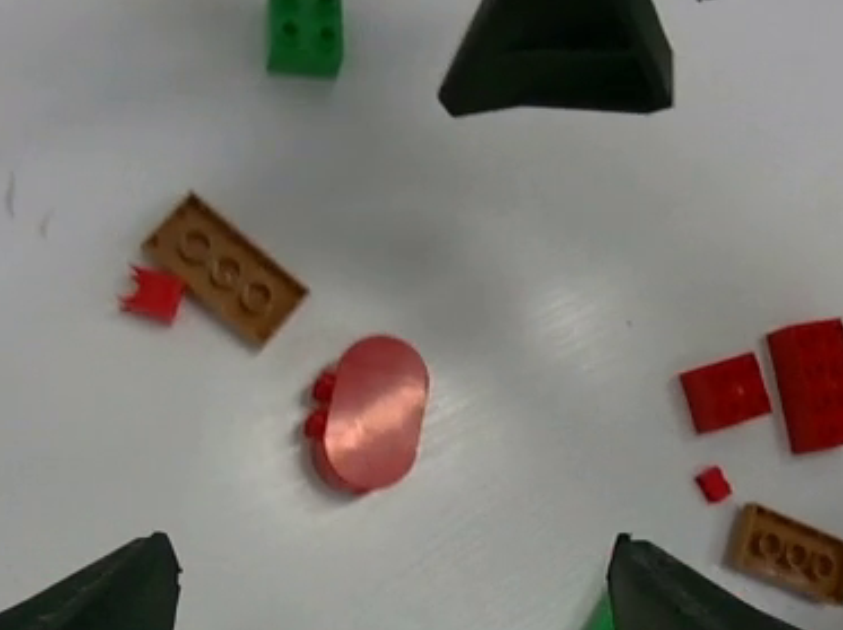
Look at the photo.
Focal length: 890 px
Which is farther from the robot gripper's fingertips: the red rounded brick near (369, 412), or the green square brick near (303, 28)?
the green square brick
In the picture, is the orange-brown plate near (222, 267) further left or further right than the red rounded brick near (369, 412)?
left
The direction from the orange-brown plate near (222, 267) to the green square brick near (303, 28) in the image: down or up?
up
